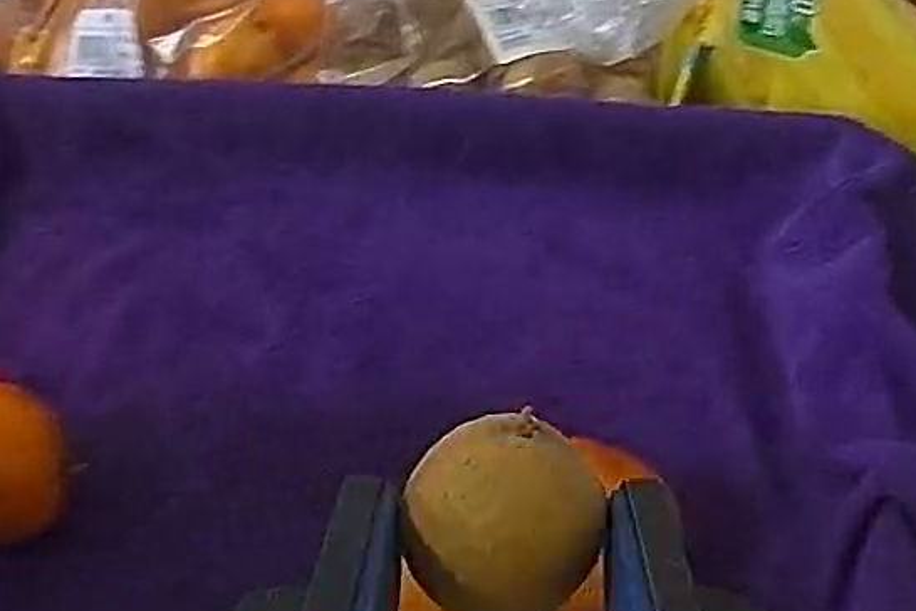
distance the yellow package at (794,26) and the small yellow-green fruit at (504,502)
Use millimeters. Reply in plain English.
In the real scene, the yellow package at (794,26) and the small yellow-green fruit at (504,502) are separated by 257 mm, point to point.
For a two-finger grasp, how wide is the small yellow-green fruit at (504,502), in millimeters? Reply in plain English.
In reality, the small yellow-green fruit at (504,502) is 24 mm wide.
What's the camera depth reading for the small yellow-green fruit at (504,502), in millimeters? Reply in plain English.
The photo places the small yellow-green fruit at (504,502) at a depth of 115 mm.
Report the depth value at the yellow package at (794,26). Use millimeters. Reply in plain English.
From where the picture was taken, the yellow package at (794,26) is about 329 mm away.
